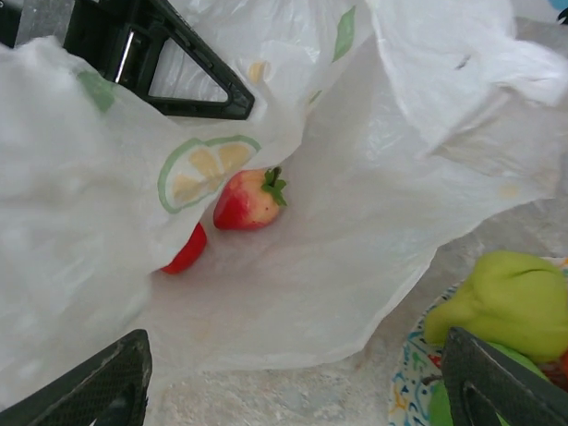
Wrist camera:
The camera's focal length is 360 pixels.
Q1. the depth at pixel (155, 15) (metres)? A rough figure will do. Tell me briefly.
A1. That's 0.18 meters.

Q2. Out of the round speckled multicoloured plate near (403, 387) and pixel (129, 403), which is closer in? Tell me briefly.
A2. Pixel (129, 403) is nearer.

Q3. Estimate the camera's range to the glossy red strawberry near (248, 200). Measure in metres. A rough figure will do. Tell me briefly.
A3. 0.33 meters from the camera.

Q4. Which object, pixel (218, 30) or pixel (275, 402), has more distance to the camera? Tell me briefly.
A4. Pixel (275, 402), it's more distant.

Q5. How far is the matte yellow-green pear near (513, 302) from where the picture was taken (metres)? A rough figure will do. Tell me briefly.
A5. Depth: 0.21 meters.

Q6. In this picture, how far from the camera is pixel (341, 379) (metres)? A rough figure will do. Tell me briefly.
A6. The depth is 0.27 meters.

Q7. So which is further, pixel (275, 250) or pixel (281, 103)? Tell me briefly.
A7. I think pixel (275, 250).

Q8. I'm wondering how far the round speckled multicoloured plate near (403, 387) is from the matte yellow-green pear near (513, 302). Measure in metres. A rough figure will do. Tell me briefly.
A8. I get 0.09 meters.

